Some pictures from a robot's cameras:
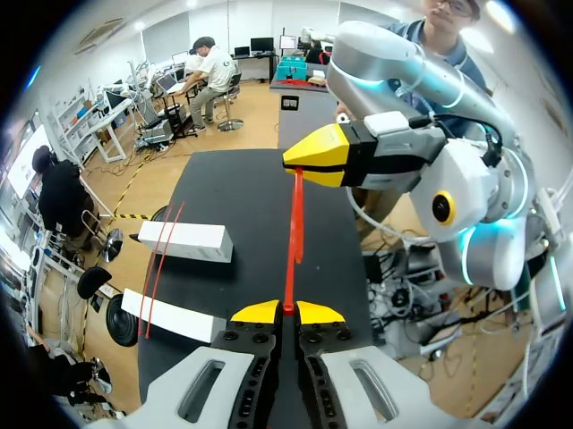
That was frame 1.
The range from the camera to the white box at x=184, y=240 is 0.43 m.
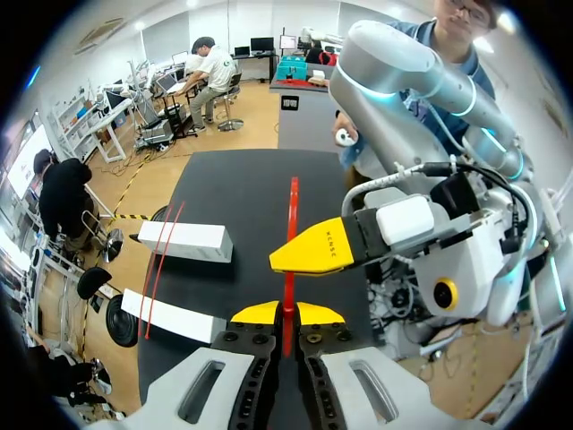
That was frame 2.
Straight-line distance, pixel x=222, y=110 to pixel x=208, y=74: 1.27 m.
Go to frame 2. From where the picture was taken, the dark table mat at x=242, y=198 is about 0.65 m away.
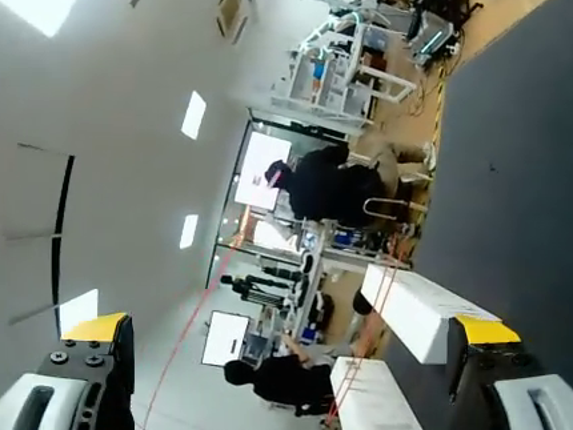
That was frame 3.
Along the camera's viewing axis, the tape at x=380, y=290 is 0.44 m out.
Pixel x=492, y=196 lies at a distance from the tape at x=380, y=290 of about 0.24 m.
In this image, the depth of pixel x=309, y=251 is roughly 2.09 m.
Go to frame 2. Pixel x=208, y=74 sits 1.44 m from the camera.
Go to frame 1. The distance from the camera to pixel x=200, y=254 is 0.47 m.
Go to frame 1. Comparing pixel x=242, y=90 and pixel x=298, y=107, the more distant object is pixel x=242, y=90.
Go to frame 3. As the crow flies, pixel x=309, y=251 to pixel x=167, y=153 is 2.24 m.
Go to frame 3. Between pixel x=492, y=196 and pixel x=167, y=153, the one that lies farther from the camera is pixel x=167, y=153.
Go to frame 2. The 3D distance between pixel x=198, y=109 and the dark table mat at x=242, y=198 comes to 2.08 m.
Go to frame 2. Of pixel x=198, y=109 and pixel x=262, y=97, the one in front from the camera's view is pixel x=198, y=109.
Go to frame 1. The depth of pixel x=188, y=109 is 2.58 m.
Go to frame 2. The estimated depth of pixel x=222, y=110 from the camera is 2.65 m.
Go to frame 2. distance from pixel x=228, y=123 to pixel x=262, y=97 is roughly 1.32 m
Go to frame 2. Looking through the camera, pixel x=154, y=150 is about 2.04 m away.
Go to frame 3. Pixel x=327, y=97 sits 4.35 m from the camera.
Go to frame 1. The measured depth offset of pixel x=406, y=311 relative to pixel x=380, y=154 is 0.85 m.
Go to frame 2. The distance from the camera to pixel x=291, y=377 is 0.36 m.
